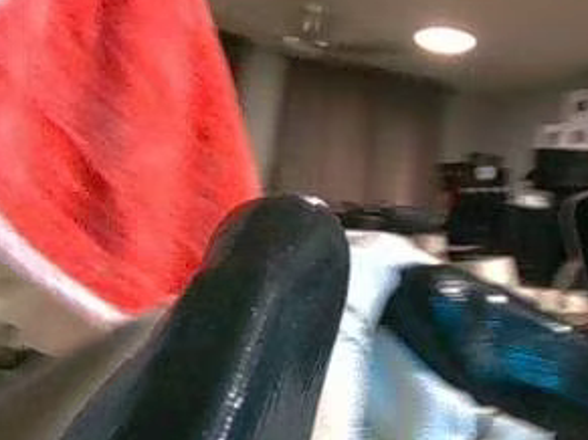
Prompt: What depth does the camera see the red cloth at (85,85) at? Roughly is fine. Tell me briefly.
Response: 36 centimeters from the camera.

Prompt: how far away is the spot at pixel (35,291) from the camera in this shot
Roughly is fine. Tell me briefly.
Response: About 33 centimeters.

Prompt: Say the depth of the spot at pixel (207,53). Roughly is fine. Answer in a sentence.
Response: The camera is 41 centimeters from the spot at pixel (207,53).

